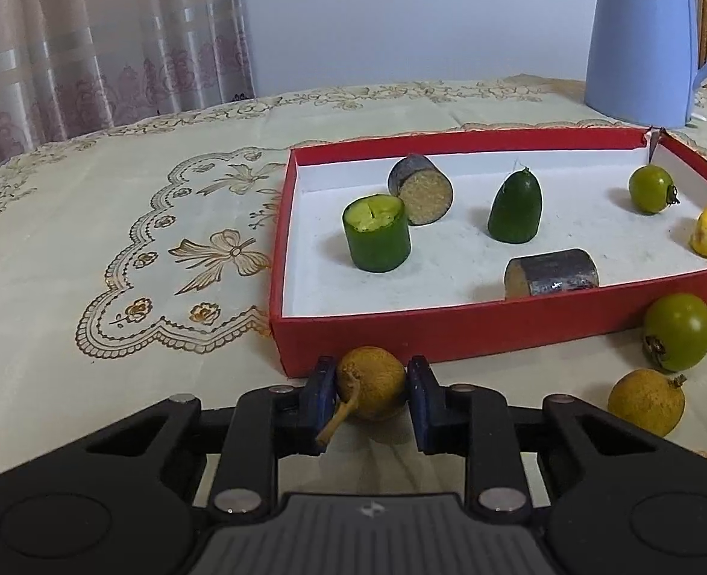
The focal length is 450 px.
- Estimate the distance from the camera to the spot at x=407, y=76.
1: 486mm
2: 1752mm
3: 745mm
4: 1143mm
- 4
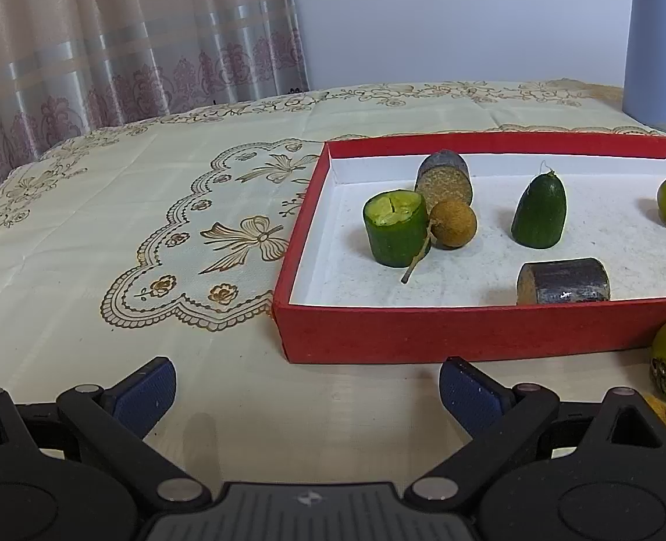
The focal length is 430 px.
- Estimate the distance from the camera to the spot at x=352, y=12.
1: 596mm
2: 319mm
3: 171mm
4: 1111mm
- 4
